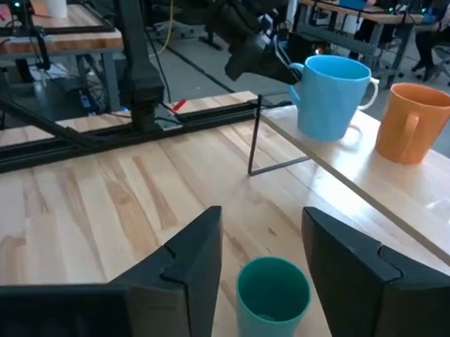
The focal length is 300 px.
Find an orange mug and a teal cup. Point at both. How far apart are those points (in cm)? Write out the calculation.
Orange mug: pixel (421, 107), depth ~ 38.8 cm
Teal cup: pixel (273, 285), depth ~ 35.4 cm
Gap across the image ~ 29.0 cm
Depth gap = 38.8 - 35.4 = 3.4 cm
Straight-line distance = sqrt(gap across the image**2 + depth gap**2) = sqrt(29.0**2 + 3.4**2) = 29.2 cm
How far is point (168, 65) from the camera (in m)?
3.797
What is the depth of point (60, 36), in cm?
138.3
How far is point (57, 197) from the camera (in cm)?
53.7
